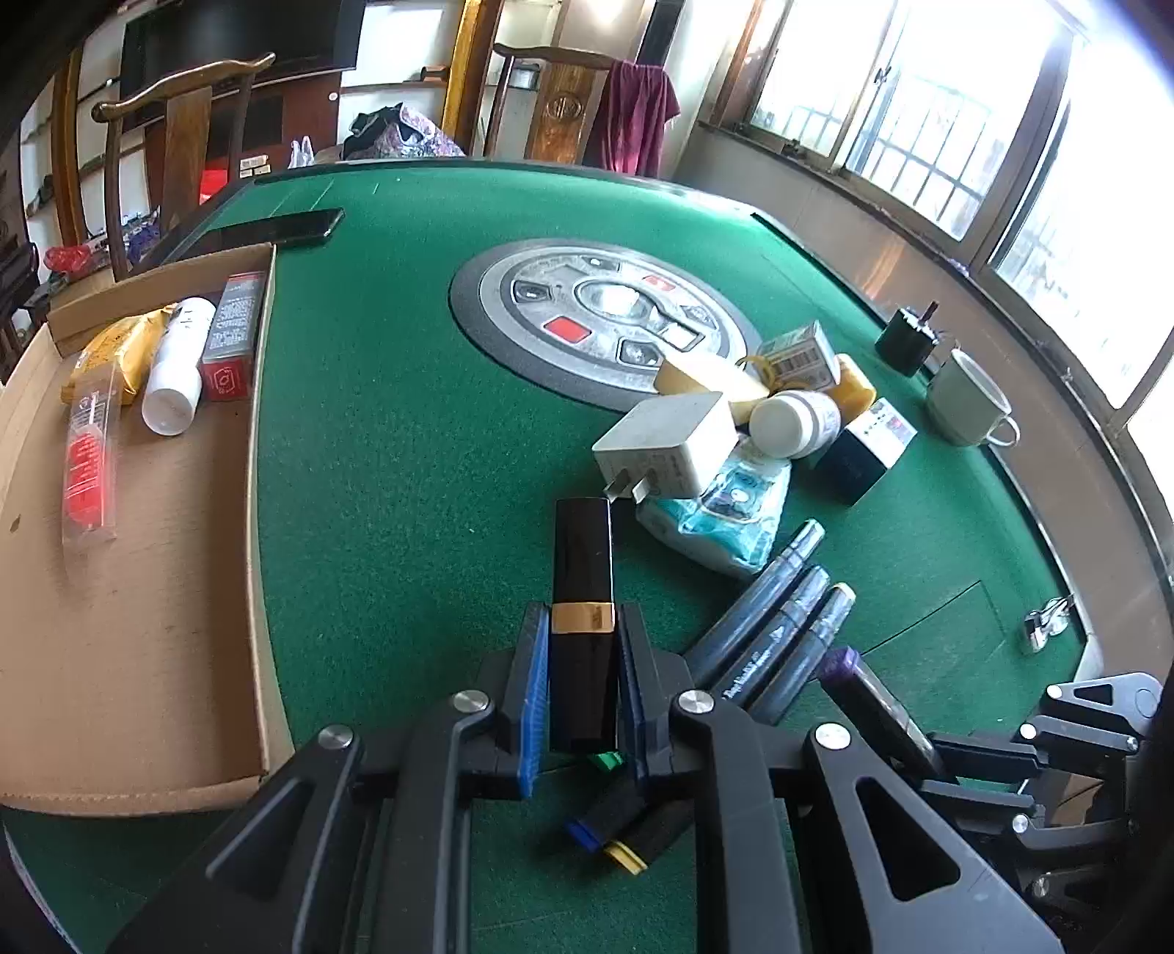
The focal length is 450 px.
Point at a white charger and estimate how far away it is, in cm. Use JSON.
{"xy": [672, 444], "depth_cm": 15.7}
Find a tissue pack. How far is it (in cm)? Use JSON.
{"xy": [723, 525], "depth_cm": 17.1}
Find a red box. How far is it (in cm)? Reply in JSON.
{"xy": [232, 337], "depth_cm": 15.8}
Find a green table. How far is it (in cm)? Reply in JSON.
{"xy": [412, 455], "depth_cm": 18.1}
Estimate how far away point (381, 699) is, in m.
0.122
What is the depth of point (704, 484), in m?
0.161
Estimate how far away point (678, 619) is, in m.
0.163
